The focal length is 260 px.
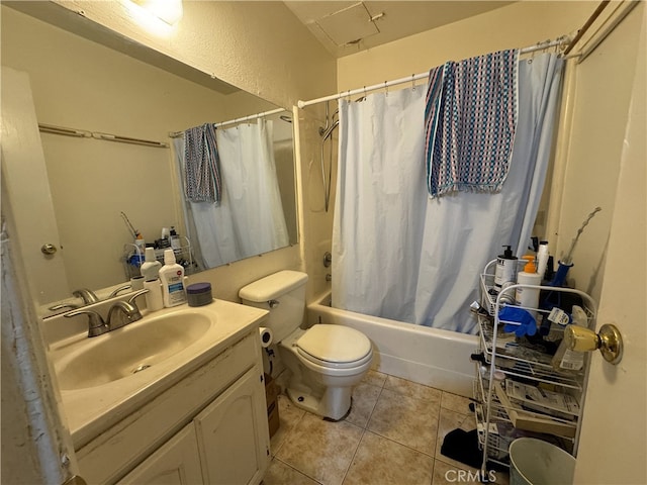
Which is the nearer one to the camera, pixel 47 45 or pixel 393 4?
pixel 47 45

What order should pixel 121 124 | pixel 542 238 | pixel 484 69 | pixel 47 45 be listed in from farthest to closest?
pixel 542 238 > pixel 484 69 > pixel 121 124 > pixel 47 45

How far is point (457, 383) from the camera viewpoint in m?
1.55

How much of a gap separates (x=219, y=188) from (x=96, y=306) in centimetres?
72

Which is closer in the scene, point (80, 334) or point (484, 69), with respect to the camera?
point (80, 334)

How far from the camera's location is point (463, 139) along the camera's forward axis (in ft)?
4.51

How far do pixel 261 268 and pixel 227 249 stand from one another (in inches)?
10.2

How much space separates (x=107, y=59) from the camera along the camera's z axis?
34.8 inches

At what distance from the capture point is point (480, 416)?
49.6 inches

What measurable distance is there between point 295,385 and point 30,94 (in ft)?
5.56

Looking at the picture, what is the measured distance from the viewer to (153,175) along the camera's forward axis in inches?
40.6

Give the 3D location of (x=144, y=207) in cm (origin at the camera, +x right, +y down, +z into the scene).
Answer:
(-69, -13, 101)

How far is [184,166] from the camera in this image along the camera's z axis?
1.14 metres

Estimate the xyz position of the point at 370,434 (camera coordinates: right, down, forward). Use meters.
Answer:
(0.24, 0.98, 1.33)

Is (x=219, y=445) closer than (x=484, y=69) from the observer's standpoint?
Yes

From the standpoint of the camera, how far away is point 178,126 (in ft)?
3.63

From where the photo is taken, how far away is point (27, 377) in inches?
10.1

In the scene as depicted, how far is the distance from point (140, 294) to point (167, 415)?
18.4 inches

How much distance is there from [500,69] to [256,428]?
1.93m

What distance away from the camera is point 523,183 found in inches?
53.2

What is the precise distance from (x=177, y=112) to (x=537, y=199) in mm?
1752

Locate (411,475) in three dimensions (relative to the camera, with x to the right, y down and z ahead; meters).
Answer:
(0.38, 1.01, 1.14)

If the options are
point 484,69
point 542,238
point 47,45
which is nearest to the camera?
point 47,45
